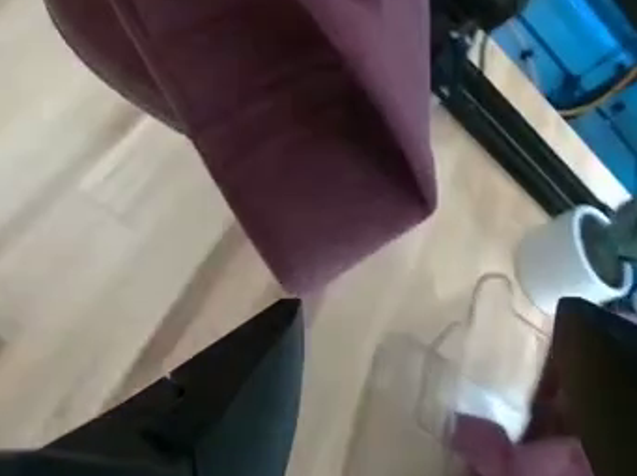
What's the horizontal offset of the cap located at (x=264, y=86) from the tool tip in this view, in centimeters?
left: 3.1 cm
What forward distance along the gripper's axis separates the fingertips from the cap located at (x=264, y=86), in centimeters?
0.9 cm
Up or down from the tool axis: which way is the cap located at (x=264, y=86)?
up
